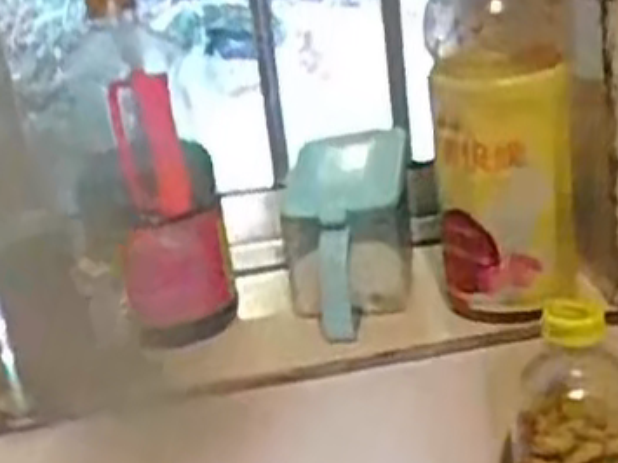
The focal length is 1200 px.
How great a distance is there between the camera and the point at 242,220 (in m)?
1.028

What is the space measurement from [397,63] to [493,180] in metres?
0.111

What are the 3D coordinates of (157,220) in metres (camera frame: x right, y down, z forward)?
(-0.102, -0.008, 0.822)

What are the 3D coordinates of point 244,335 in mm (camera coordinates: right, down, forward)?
(-48, 77, 895)

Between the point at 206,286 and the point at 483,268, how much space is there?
0.643ft

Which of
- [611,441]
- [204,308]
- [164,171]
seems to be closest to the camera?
[611,441]

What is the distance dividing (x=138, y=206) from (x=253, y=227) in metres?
0.215

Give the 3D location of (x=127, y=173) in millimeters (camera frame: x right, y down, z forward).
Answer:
(-120, -39, 806)

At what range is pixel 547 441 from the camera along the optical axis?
29.06 inches

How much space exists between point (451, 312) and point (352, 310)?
7.2 centimetres

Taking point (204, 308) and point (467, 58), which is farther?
point (204, 308)

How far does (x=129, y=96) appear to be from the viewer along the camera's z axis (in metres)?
0.761

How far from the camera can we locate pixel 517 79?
2.626 ft

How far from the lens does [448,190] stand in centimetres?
88.8

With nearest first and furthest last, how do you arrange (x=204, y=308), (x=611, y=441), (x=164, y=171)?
(x=611, y=441) < (x=164, y=171) < (x=204, y=308)

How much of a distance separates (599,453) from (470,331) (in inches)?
6.09

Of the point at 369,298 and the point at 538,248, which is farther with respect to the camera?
the point at 538,248

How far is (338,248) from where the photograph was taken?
2.709 ft

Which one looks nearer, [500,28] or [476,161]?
[500,28]

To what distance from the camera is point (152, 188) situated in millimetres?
806

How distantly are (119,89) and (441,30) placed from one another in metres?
0.208

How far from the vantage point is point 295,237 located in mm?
823

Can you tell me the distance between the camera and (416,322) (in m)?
0.871
